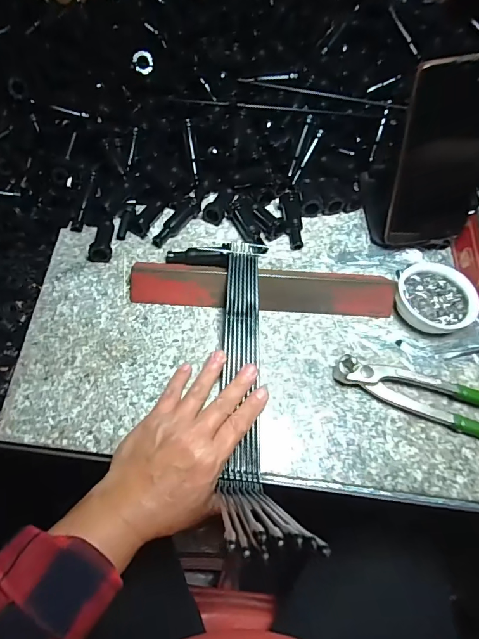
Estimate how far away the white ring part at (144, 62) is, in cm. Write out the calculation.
Endpoints: (142, 50), (142, 75)
Real span ≈ 3.0 cm
Span in the image = 75 − 50 = 25 px
Focal length ≈ 410 px
Depth = focal length × real span ÷ span in the image = 410 × 3.0 ÷ 25 = 49.2 cm
